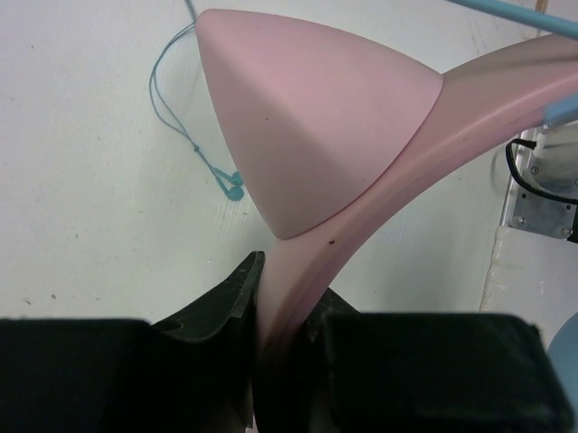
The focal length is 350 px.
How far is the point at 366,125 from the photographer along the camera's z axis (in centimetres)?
7.0

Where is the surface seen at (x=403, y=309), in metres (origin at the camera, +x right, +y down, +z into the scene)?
(0.133, 0.105, 0.418)

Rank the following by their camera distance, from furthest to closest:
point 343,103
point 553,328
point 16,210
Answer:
point 553,328 → point 16,210 → point 343,103

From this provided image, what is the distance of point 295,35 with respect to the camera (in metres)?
0.08

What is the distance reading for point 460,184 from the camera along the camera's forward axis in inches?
16.75

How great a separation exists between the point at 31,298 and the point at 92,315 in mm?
67

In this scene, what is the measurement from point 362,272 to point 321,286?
13.66 inches

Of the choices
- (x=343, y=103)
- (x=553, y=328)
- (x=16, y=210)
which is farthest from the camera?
(x=553, y=328)

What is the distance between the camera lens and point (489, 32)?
1.406 feet

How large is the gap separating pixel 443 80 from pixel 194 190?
1.153ft

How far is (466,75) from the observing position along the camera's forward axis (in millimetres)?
73

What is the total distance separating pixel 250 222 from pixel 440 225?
22.6 centimetres

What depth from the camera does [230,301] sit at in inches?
3.60

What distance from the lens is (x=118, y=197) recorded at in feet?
1.27

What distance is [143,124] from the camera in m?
0.39

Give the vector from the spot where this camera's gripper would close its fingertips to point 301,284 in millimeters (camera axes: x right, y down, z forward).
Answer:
(8, -2, -70)

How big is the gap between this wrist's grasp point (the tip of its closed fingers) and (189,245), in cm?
27.0

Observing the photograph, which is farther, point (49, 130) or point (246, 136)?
point (49, 130)

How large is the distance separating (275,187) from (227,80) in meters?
0.03

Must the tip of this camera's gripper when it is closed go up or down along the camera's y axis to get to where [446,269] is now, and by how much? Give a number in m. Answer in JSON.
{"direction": "down", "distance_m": 0.042}

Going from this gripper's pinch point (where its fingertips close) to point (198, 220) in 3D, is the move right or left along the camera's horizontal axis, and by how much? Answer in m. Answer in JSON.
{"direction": "left", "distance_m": 0.099}

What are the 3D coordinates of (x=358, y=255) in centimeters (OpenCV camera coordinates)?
(7.8, 4.0, 41.3)

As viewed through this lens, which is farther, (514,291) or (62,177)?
(514,291)

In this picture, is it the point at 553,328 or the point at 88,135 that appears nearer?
the point at 88,135

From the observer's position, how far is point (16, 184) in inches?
14.88

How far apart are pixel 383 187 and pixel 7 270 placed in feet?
1.48

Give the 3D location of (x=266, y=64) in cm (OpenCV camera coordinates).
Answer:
(-0.6, -3.5, 7.8)
